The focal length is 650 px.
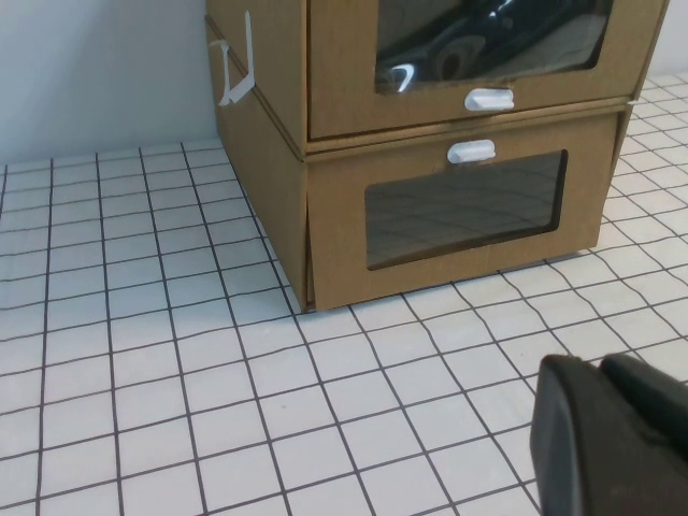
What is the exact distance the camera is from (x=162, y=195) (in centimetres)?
66.5

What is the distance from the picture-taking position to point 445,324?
520 mm

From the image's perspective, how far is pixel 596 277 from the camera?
22.48 inches

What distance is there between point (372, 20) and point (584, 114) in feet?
0.647

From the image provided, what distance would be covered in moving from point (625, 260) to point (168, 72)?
503mm

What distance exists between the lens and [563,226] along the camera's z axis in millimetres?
571

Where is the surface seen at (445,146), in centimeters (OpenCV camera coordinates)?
(8.1, -8.9, 48.5)

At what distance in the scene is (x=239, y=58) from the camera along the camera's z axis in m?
0.573

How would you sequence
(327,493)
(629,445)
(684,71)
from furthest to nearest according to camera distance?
(684,71)
(327,493)
(629,445)

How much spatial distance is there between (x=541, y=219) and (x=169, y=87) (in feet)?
1.395

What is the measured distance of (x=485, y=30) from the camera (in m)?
0.447

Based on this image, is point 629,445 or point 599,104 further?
point 599,104

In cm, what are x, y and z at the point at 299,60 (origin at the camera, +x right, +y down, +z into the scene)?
(-2.4, -13.3, 42.0)

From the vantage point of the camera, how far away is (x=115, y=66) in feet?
2.272

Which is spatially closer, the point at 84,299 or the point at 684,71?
the point at 84,299

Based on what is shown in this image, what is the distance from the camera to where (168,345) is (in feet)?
1.622

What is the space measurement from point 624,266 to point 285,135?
0.328m

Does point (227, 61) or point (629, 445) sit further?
point (227, 61)

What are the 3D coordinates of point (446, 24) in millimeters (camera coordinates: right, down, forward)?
(73, -162, 437)

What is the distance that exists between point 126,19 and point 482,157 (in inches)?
16.00

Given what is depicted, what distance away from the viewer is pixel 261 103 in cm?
52.8

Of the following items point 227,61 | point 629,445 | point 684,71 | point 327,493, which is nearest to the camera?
point 629,445

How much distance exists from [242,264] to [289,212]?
0.094 metres
